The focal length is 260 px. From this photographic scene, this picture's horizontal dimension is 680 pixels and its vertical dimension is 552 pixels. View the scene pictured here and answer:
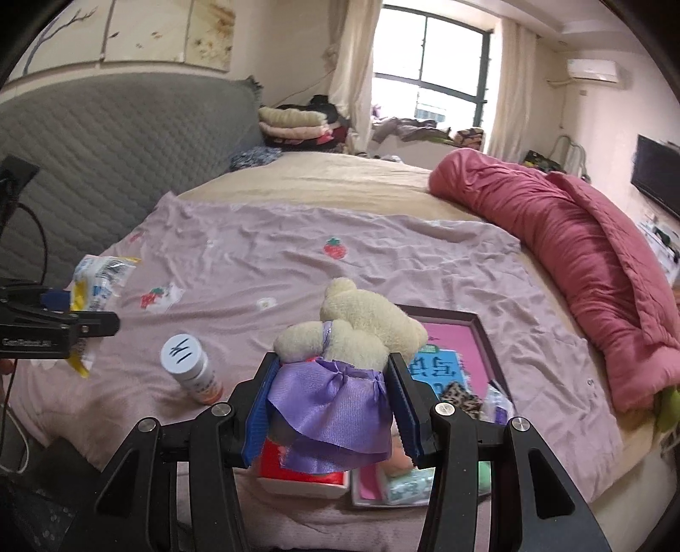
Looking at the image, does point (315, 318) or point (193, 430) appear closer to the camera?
point (193, 430)

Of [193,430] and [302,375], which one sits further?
[302,375]

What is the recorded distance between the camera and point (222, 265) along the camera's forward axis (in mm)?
533

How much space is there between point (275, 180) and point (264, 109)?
3.552 feet

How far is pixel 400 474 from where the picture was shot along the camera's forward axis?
0.210 m

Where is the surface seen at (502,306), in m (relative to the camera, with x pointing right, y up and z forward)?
(0.350, -0.034, 0.470)

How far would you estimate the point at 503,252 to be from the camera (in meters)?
0.677

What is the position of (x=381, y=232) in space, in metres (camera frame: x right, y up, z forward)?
(0.122, 0.154, 0.690)

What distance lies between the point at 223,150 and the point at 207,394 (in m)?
1.359

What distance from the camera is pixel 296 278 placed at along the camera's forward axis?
20.36 inches

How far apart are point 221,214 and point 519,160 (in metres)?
3.415

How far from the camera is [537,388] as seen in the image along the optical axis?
0.315m

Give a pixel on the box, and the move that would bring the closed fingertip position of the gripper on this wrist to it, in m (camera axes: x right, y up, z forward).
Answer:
(480, 335), offset (0.250, -0.042, 0.273)

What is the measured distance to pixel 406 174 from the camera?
4.546 ft

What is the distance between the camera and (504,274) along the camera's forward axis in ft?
1.909

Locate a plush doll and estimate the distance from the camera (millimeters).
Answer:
(352,327), 122 millimeters

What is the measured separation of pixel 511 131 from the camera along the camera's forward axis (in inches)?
84.05

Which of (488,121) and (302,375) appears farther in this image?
(488,121)
